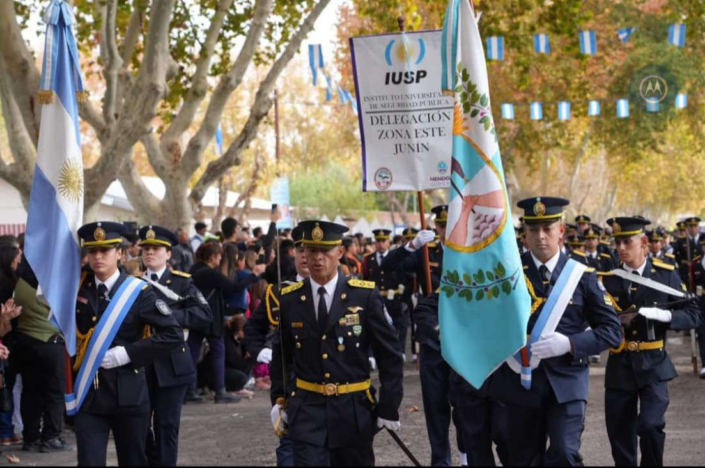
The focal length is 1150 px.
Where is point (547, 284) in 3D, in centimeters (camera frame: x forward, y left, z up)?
(705, -120, -31)

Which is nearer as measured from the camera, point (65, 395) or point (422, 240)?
point (65, 395)

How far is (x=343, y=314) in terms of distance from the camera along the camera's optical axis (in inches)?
279

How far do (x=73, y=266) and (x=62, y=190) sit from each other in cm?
55

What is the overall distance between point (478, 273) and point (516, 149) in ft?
113

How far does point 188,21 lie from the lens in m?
22.5

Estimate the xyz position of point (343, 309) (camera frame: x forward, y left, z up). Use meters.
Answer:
(7.10, 0.06, -0.47)

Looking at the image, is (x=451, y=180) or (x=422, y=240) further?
(x=422, y=240)

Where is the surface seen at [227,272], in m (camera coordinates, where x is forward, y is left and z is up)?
(13.98, 1.52, -0.46)

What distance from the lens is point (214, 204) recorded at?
47.7 m

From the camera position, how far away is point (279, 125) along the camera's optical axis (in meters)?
64.4

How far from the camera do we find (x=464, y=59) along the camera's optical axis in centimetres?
684

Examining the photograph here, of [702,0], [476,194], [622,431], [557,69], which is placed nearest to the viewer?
[476,194]

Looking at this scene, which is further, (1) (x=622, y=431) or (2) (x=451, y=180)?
(1) (x=622, y=431)

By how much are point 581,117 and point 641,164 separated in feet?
43.2

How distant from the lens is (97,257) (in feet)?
24.8

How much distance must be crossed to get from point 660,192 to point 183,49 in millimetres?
49177

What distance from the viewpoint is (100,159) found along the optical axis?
16.1 meters

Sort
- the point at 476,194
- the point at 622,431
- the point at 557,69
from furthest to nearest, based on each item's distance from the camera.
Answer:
the point at 557,69, the point at 622,431, the point at 476,194

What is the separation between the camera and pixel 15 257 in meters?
10.7

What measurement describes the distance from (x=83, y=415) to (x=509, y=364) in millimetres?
2708

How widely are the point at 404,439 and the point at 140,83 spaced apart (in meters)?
7.80

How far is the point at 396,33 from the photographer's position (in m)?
9.30
